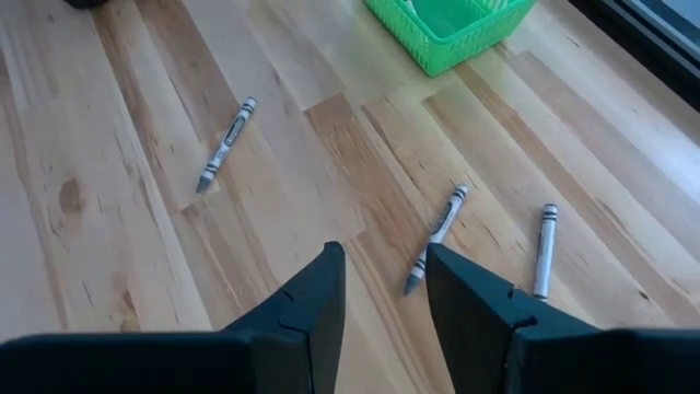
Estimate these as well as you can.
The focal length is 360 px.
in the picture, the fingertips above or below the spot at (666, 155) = Below
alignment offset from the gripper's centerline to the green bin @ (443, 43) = Right 0.052 metres, up 0.070 metres
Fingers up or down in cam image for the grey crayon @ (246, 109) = Up
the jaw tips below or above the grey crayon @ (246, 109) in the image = Below
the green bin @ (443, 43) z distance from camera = 0.256 metres
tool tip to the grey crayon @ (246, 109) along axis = 0.214 metres
